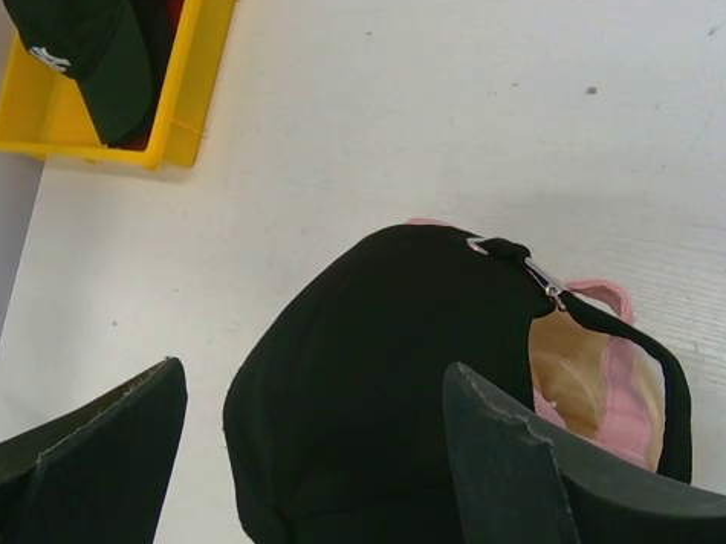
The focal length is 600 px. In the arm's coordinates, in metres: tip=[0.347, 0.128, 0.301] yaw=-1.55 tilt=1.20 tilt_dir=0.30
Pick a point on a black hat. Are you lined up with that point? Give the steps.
Black hat: pixel (335, 436)
Going straight down, the gripper lands at: (413, 391)
Offset right in the image ≈ -0.025 m
Offset up in the image ≈ -0.014 m
Image right, in the arm's axes = (cos(yaw), sin(yaw)) = (cos(-1.55), sin(-1.55)) = (0.021, -1.000)
Image up, in the arm's axes = (-sin(yaw), cos(yaw)) = (1.000, 0.021)
Move = offset right × image right + offset up × image up = -0.025 × (0.021, -1.000) + (-0.014) × (1.000, 0.021) = (-0.015, 0.025) m
New position = tip + move = (0.347, 0.128) + (-0.015, 0.025) = (0.332, 0.153) m
Distance to move = √((-0.015)² + 0.025²) = 0.029 m
Lined up (within 0.02 m)? 0.029 ≥ 0.02, so no
